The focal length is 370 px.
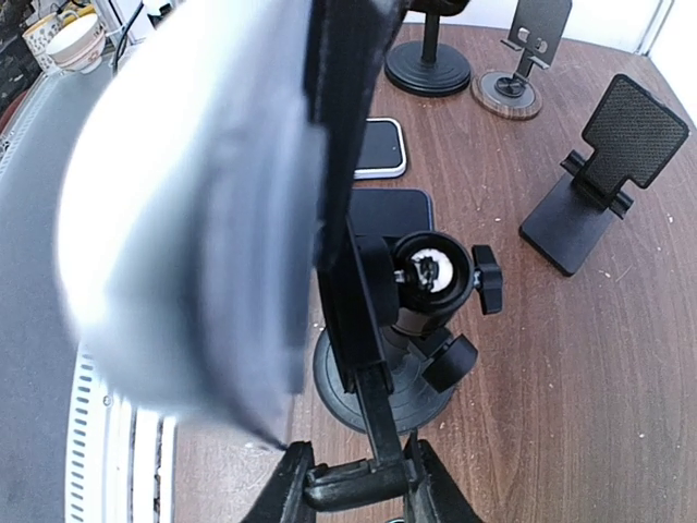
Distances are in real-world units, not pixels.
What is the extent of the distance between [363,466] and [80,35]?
0.746m

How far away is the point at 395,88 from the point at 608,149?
0.268 metres

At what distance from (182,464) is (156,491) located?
0.041 m

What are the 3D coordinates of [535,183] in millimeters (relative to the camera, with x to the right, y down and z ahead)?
(190, -79, 351)

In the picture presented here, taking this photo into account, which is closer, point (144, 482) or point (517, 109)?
point (144, 482)

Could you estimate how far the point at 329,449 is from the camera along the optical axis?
0.260 m

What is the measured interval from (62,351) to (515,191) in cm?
50.2

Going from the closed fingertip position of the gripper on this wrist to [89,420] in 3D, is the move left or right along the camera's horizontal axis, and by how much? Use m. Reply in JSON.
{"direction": "left", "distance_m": 0.254}

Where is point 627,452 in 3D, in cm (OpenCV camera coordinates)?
(24.1, 17.1, 23.2)

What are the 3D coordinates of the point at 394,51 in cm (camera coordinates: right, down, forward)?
(5.4, -27.2, 43.3)

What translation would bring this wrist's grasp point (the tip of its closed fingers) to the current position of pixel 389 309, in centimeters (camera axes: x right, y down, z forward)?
(0.8, -4.1, 0.8)

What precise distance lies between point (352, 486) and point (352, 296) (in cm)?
4.6

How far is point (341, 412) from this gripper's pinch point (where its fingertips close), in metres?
0.182

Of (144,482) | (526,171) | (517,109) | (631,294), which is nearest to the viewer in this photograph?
(144,482)

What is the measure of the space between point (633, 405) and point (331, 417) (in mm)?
270

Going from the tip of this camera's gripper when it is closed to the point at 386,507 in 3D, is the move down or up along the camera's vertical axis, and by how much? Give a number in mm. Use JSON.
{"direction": "down", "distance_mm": 133}

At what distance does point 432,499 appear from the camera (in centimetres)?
6.0

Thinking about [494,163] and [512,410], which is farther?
[494,163]

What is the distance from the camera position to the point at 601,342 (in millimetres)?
277

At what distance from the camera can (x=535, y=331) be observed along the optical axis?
0.287m

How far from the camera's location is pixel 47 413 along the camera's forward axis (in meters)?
0.268

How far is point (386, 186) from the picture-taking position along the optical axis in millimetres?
358

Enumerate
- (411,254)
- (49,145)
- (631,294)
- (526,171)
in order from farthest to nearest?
1. (49,145)
2. (526,171)
3. (631,294)
4. (411,254)

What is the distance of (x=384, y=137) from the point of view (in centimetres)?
37.2

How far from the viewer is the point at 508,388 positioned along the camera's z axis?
0.885 ft

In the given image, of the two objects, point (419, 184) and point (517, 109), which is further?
point (517, 109)

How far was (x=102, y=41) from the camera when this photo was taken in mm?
493
